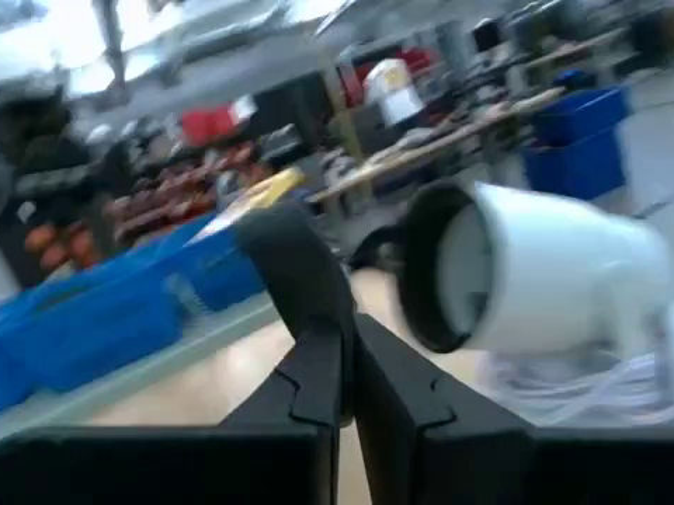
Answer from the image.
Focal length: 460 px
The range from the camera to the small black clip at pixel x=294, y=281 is 4in.
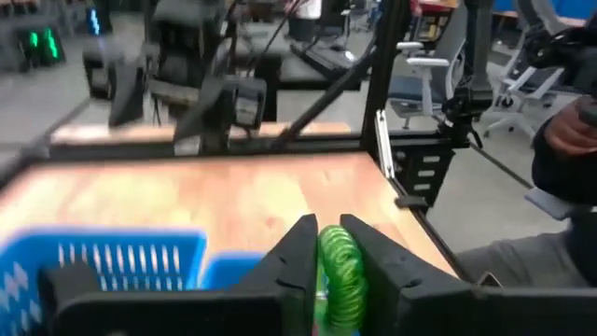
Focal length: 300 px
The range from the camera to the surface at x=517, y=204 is 77in.
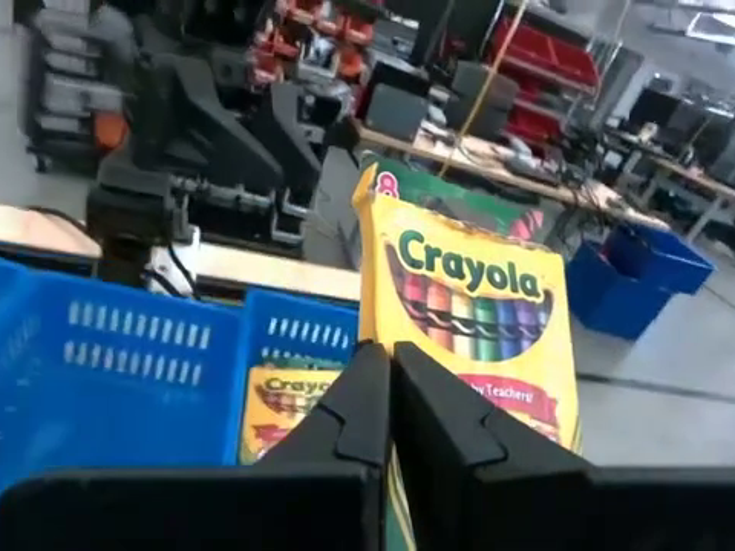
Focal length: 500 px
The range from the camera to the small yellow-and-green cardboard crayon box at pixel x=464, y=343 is 5in.
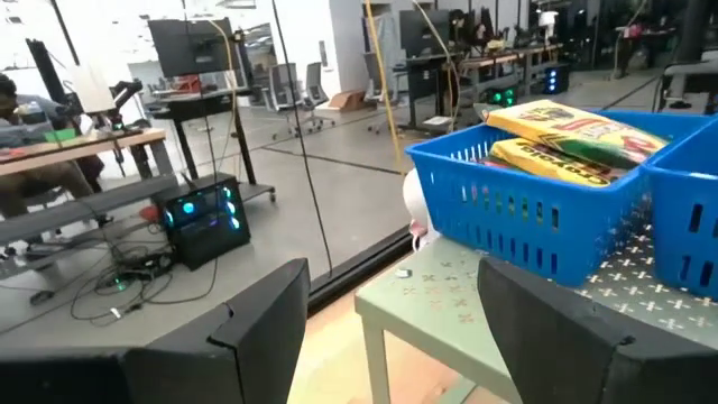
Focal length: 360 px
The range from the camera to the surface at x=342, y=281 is 18in.
